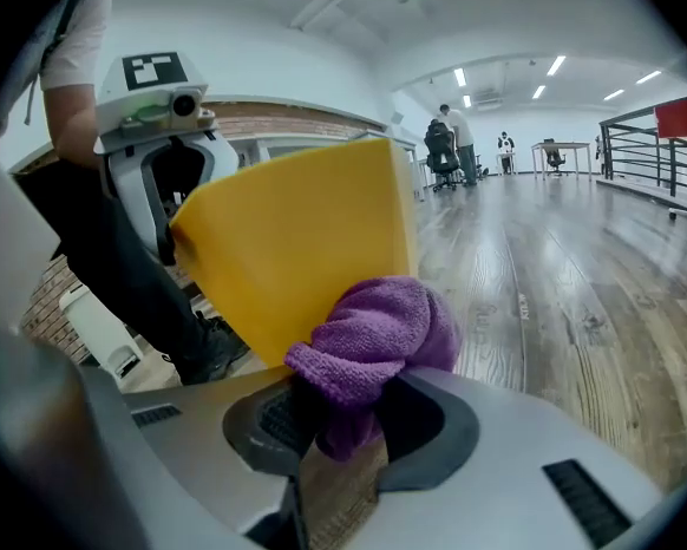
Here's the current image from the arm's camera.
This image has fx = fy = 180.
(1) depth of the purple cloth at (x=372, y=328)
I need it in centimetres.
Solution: 8.0
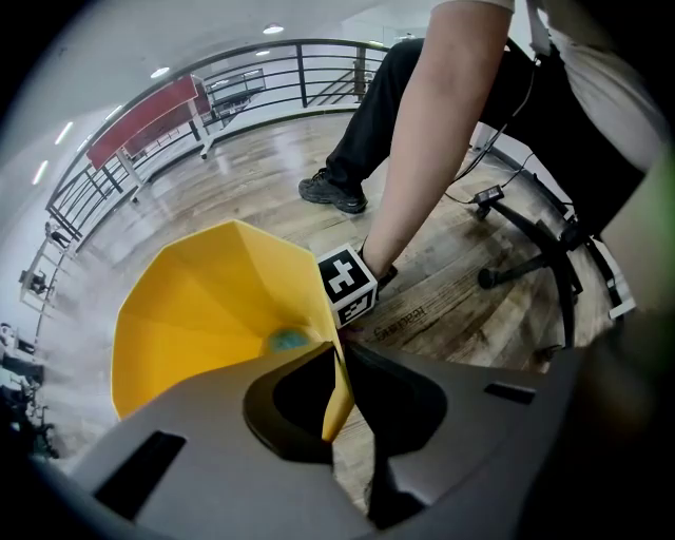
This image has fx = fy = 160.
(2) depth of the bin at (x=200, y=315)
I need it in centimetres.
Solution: 16.0
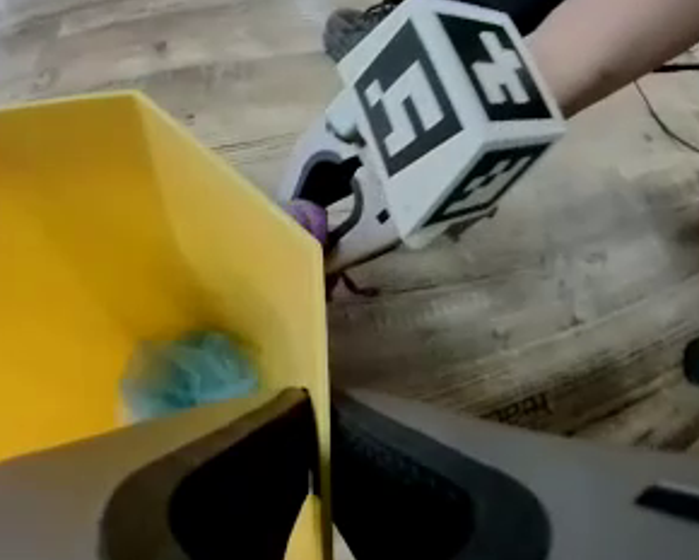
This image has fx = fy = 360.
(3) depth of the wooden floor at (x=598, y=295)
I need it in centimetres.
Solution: 42.1
